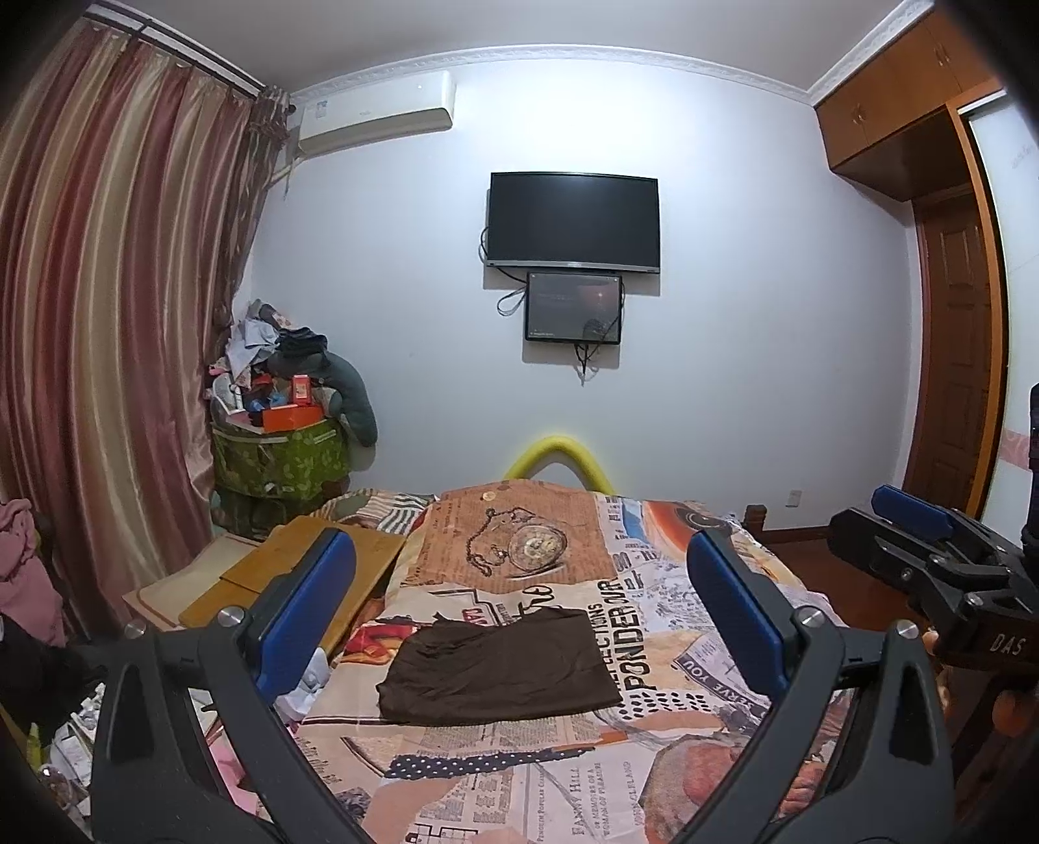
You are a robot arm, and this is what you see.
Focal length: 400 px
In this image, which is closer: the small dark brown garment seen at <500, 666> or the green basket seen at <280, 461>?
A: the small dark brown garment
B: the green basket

A

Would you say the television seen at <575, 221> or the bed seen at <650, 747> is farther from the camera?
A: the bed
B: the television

B

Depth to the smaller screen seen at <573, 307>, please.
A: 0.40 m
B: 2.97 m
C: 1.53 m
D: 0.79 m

C

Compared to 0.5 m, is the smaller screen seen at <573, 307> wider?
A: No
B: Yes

A

